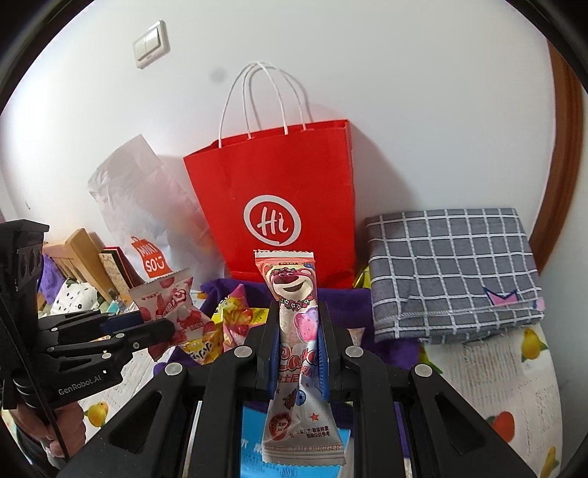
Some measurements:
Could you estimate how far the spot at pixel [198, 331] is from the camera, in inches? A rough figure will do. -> I'd estimate 7 in.
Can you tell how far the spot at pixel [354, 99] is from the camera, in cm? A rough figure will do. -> Maybe 28 cm.
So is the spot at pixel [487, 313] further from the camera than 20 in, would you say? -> no
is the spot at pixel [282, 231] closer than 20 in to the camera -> yes
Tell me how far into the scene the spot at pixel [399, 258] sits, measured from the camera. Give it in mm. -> It's about 340 mm away.
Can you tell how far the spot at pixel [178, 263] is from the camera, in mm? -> I'd estimate 377 mm.
